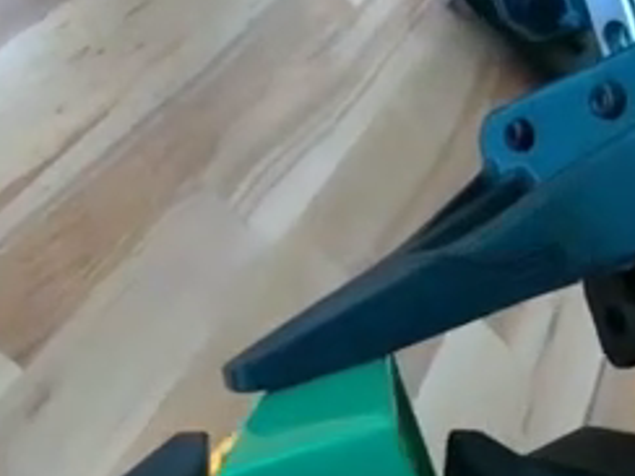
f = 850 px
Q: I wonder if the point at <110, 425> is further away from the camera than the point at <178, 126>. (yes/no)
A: no
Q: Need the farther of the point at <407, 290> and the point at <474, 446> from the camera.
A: the point at <407, 290>
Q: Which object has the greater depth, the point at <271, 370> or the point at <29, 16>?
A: the point at <29, 16>
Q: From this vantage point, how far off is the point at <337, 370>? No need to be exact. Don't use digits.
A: thirteen centimetres
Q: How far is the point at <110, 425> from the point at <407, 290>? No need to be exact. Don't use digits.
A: eighteen centimetres
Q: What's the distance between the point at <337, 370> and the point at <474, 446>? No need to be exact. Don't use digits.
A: four centimetres
